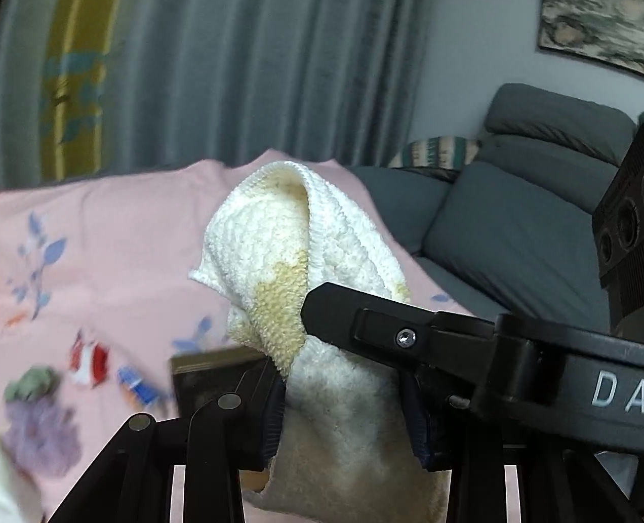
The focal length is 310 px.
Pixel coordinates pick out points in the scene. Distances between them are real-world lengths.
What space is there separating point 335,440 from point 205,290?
534 millimetres

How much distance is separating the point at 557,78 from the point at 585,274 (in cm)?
83.5

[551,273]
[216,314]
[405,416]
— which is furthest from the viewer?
[551,273]

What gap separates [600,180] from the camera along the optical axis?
619 millimetres

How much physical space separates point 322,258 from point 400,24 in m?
1.469

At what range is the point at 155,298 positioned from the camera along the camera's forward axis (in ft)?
1.704

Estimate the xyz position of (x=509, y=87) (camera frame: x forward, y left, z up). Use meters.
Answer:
(0.876, -0.684, 0.655)

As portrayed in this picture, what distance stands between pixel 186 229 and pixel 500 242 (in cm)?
77.0

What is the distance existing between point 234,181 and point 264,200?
0.597 meters

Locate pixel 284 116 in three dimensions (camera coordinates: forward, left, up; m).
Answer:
(1.039, 0.141, 0.524)

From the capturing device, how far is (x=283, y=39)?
35.58 inches

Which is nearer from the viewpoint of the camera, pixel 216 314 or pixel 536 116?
pixel 216 314

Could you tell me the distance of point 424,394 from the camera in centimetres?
7.7

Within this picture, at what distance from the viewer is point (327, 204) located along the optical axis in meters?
0.105

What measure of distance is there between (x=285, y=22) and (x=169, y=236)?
87.4 centimetres

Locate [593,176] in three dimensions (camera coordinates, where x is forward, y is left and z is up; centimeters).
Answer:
(63.6, -79.6, 25.5)

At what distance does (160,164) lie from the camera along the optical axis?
2.919ft

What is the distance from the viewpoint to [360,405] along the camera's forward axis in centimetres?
8.7

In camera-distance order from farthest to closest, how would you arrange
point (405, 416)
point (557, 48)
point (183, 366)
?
point (557, 48), point (183, 366), point (405, 416)

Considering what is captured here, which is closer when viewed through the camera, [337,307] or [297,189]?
[337,307]

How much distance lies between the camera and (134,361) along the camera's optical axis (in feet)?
1.250

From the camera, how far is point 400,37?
3.605 ft

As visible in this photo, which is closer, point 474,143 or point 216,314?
point 216,314
